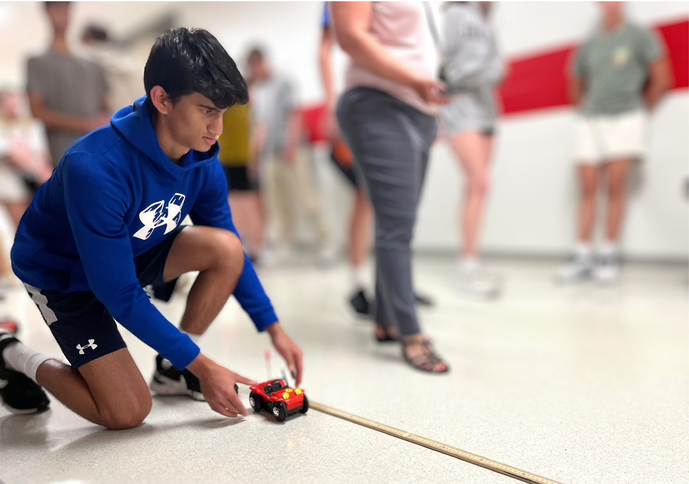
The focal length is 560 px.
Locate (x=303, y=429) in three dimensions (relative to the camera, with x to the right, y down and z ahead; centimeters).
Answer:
(-9, 41, 122)

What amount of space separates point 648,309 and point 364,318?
1146 millimetres

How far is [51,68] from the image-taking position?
102 inches

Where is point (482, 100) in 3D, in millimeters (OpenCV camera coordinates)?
(640, -655, 2605)

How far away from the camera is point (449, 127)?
2588mm

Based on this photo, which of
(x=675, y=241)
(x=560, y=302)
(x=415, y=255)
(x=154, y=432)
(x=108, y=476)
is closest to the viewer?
(x=108, y=476)

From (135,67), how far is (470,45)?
5.48 feet

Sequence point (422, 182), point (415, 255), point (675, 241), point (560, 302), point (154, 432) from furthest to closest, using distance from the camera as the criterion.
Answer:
point (415, 255) → point (675, 241) → point (560, 302) → point (422, 182) → point (154, 432)

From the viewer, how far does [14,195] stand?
3381 millimetres

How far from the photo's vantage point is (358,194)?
104 inches

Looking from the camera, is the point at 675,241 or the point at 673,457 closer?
the point at 673,457

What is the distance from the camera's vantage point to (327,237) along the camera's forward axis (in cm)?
429

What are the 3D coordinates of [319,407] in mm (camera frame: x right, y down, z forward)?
(-61, 399, 1356)

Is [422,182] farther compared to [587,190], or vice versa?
[587,190]

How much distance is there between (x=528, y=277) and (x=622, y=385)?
1646 mm

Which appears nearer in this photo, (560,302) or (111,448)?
(111,448)

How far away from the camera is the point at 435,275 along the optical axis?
133 inches

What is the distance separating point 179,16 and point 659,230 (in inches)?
205

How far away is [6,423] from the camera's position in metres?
1.30

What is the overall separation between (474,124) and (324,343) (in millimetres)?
1238

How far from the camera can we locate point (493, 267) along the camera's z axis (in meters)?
3.52

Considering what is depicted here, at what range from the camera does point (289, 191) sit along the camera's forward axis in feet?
15.2

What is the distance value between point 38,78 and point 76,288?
5.97ft
